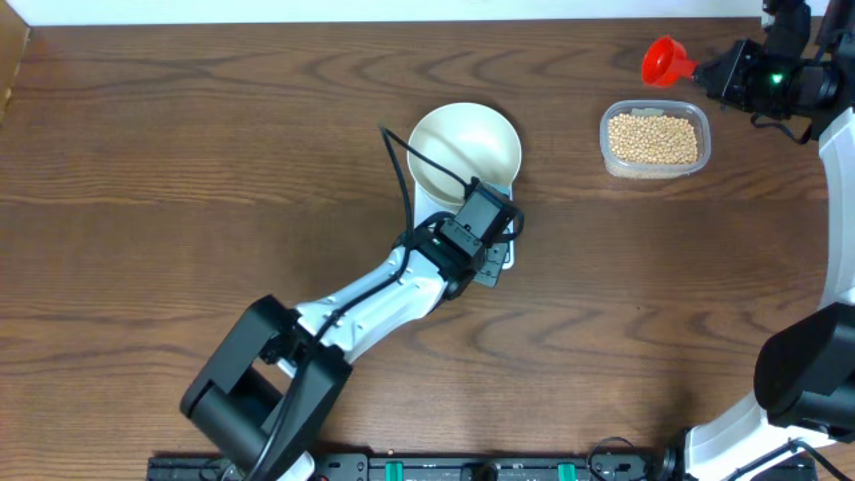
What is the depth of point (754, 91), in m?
0.650
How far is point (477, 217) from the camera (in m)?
0.666
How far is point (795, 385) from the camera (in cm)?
45.5
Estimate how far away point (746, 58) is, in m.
0.650
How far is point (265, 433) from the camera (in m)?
0.452
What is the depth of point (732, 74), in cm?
65.1
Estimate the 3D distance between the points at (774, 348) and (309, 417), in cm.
37.7
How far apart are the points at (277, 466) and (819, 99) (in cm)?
54.0
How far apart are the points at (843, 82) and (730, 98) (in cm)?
15.7
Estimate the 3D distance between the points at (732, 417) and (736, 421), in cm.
1.2
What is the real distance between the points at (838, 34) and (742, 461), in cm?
41.3
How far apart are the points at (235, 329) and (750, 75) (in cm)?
58.1
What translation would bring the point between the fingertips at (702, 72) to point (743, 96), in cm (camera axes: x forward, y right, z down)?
-8.9, 0.5, 5.1
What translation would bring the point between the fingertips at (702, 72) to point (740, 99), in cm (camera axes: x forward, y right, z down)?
-8.9, 0.2, 5.4
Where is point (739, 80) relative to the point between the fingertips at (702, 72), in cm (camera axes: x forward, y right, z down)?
-9.8, -0.4, 3.6
